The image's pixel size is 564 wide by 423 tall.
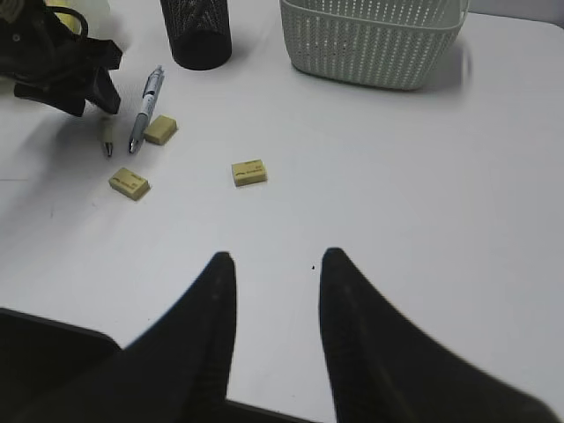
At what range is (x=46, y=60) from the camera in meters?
0.35

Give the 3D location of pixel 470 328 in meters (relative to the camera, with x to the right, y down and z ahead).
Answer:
(0.145, 0.104, 0.340)

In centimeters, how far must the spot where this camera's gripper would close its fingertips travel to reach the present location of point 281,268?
25.2

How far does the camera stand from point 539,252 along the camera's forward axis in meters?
0.38

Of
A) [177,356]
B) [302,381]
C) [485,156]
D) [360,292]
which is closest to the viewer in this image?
[177,356]

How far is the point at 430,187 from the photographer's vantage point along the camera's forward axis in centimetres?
42.6

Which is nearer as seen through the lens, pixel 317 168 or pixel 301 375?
pixel 301 375

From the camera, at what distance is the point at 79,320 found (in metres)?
0.34

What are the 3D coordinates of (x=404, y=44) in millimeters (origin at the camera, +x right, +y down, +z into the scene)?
(126, -158, 456)

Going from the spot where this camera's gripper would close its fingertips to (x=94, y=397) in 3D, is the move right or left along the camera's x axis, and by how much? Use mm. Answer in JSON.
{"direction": "left", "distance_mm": 24}

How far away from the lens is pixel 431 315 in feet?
1.14

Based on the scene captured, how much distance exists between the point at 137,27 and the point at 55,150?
0.23 meters

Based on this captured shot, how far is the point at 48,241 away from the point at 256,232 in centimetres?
18.3

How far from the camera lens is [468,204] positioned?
414 millimetres

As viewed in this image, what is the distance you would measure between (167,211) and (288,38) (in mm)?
247

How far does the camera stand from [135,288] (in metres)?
0.36

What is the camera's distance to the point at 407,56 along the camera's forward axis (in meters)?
0.47

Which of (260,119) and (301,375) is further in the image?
(260,119)

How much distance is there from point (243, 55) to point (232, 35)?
0.159 feet

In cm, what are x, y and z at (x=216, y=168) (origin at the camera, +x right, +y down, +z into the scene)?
(-6.8, -2.7, 43.8)

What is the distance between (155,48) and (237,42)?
10.6cm

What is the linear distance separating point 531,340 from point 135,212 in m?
0.35

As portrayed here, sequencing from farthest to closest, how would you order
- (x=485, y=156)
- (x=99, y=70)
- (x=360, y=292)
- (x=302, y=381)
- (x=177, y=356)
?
(x=485, y=156) > (x=99, y=70) > (x=302, y=381) > (x=360, y=292) > (x=177, y=356)

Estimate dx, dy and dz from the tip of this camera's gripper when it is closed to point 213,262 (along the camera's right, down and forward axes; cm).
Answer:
(-1.6, -0.9, -1.3)

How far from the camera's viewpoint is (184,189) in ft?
1.39

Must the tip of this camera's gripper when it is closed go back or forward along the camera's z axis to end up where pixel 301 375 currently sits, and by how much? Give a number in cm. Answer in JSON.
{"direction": "forward", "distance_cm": 19.7}

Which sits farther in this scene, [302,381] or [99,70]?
[99,70]
